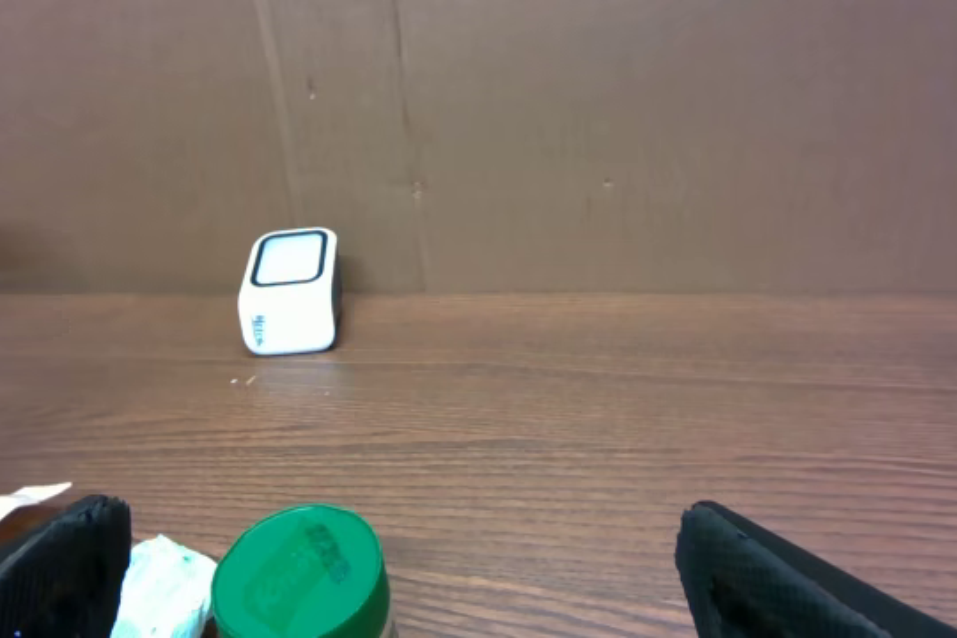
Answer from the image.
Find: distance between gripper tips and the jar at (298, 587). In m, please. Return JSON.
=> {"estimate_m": 0.139}
